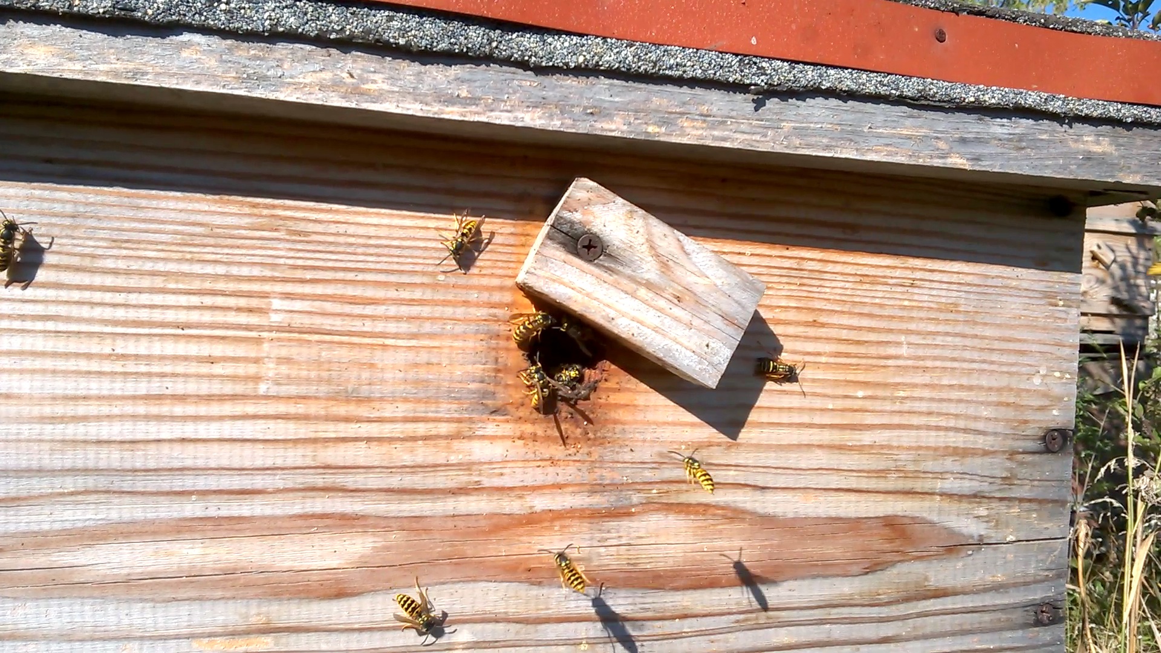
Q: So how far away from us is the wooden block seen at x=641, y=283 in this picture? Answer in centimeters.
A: About 28.3 cm.
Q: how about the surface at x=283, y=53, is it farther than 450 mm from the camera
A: No.
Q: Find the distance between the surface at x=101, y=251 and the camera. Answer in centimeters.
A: About 26.3 cm.
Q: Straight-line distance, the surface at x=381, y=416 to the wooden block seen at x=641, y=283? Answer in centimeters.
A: About 8.8 cm.
